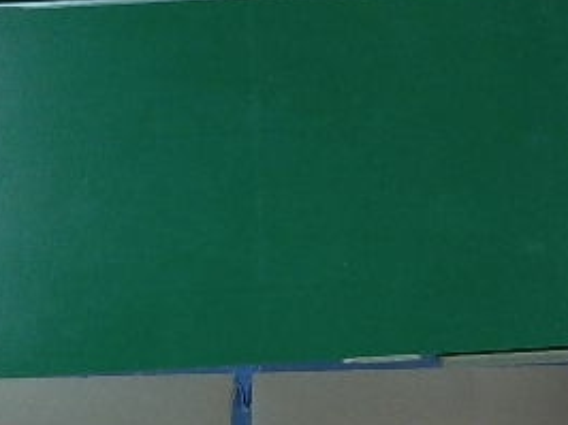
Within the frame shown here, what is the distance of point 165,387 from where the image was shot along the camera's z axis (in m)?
0.483

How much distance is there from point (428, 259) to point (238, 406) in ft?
0.459

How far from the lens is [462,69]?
385 mm

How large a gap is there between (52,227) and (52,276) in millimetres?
20

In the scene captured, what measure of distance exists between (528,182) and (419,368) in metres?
0.132

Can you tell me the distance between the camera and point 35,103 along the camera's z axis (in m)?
0.376

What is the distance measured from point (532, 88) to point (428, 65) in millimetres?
42

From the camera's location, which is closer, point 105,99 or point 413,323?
point 105,99

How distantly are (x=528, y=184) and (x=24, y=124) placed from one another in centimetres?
19.8

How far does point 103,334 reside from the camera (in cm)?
39.9

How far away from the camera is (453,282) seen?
0.404 meters

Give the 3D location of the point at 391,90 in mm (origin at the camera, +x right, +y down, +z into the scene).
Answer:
(42, -47, 385)

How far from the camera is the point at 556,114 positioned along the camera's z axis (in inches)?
15.41

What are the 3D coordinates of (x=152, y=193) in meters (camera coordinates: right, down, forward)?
(-0.052, -0.008, 0.388)

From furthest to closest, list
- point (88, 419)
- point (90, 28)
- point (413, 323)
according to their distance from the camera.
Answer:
point (88, 419) > point (413, 323) > point (90, 28)

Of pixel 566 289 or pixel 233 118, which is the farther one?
pixel 566 289

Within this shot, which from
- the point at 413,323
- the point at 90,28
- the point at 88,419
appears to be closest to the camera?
the point at 90,28

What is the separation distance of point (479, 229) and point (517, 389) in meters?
0.130

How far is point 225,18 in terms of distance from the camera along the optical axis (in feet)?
1.226

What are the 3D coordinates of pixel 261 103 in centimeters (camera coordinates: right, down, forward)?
(-0.9, -4.2, 38.2)

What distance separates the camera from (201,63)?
0.377 meters

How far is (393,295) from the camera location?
1.324 ft
